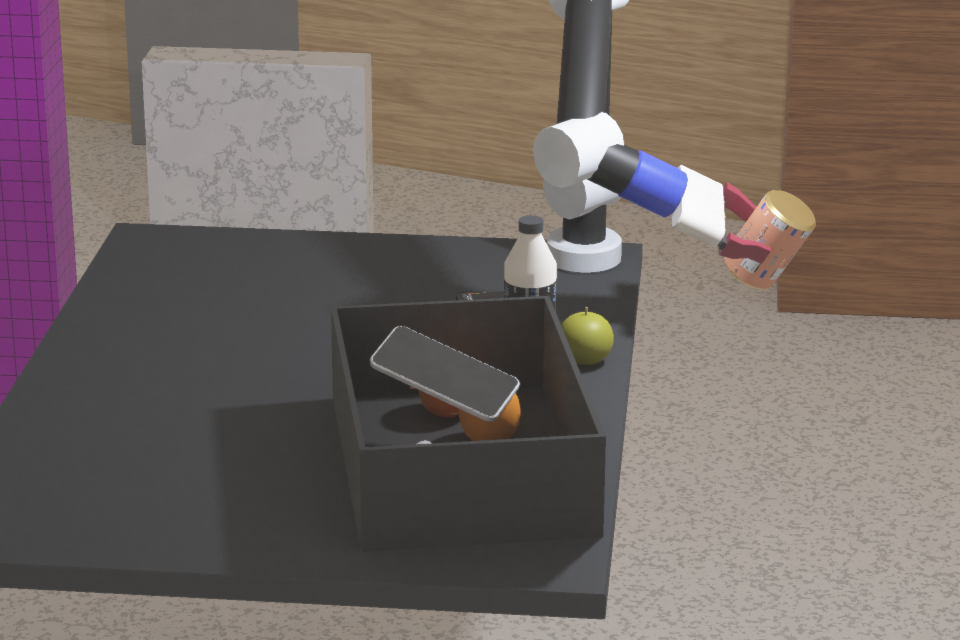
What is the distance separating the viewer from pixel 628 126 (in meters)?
5.796

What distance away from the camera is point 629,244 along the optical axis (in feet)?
11.329

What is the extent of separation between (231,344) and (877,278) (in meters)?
2.382

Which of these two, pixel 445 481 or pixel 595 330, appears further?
pixel 595 330

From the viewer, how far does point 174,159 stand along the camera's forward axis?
5.420 meters

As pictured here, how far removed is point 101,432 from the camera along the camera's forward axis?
2.912 m

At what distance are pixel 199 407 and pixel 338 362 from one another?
8.30 inches

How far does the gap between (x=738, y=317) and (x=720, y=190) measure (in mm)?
2109

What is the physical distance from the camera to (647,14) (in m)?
5.672

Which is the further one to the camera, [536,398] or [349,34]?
[349,34]

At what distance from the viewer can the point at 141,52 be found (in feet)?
20.098

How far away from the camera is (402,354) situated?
2.849m

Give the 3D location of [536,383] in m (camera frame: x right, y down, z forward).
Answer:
(0.068, 0.076, 3.018)

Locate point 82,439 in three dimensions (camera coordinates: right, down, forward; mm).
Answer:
(-459, 138, 2895)

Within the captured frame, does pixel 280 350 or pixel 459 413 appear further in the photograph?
pixel 280 350

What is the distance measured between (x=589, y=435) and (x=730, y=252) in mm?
544

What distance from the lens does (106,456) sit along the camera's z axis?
2.855 meters
